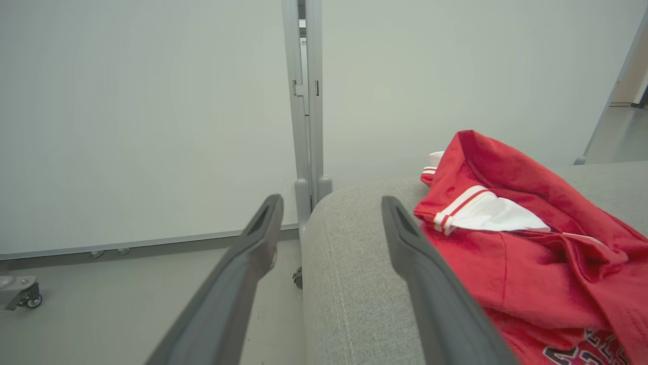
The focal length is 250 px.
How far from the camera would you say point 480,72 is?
67.1 cm

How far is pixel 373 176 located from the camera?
2.540 ft

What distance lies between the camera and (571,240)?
0.18 metres

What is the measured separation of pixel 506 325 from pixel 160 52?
75.0 cm

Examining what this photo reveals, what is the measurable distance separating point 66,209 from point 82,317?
0.30m

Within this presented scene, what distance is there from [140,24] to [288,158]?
1.437ft

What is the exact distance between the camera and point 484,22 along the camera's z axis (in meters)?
0.61

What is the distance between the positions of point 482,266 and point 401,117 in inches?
23.08

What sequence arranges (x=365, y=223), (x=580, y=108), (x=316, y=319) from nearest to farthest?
(x=316, y=319) → (x=365, y=223) → (x=580, y=108)

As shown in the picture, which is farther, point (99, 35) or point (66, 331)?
point (66, 331)

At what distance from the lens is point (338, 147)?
71.2 cm

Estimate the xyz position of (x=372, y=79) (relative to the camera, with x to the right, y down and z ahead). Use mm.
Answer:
(121, -312, 636)

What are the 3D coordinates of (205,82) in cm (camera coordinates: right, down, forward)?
(-28.7, -28.1, 58.0)

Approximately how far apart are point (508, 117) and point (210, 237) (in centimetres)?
101.0

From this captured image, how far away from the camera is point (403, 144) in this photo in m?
0.74

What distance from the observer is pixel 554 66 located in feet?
2.27

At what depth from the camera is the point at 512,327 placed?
177 mm

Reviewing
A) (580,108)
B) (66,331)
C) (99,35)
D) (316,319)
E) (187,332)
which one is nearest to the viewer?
(187,332)

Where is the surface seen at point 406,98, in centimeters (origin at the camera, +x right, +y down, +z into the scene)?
(22.1, -27.9, 67.3)

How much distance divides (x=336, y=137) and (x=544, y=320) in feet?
1.99

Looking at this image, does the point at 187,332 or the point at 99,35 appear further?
the point at 99,35

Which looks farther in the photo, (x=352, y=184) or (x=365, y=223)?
(x=352, y=184)

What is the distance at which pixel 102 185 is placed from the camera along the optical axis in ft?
2.14
